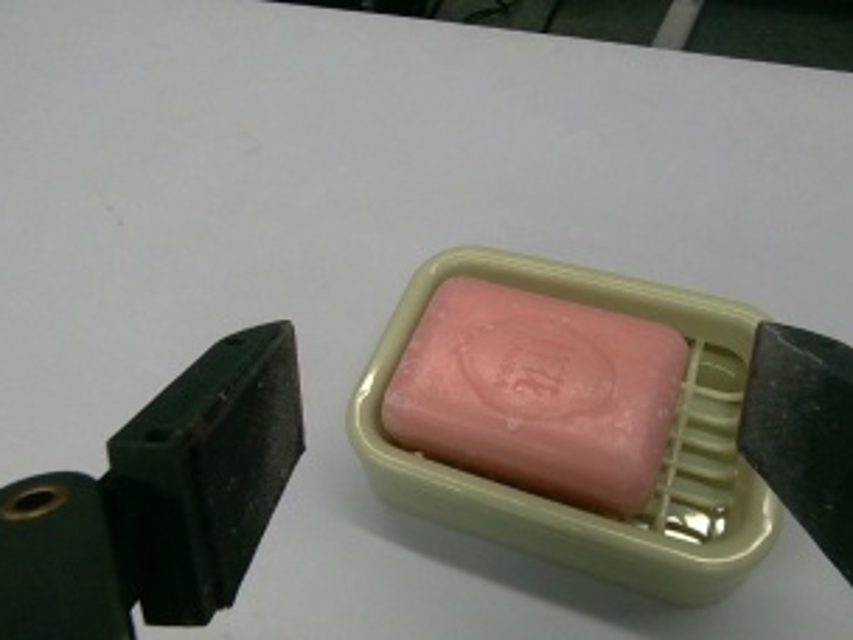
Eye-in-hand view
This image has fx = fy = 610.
**Please work out how wide the pink soap bar is.
1. 5.3cm
2. 3.0cm**
1

**How far off is the soap dish from whoever took this picture?
1. 21.3cm
2. 15.1cm**
2

**Estimate how far the pink soap bar near column 531, row 397 lies from the soap dish near column 680, row 554 in the physical scene.
1. 5.4cm
2. 10.7cm
3. 21.6cm**
1

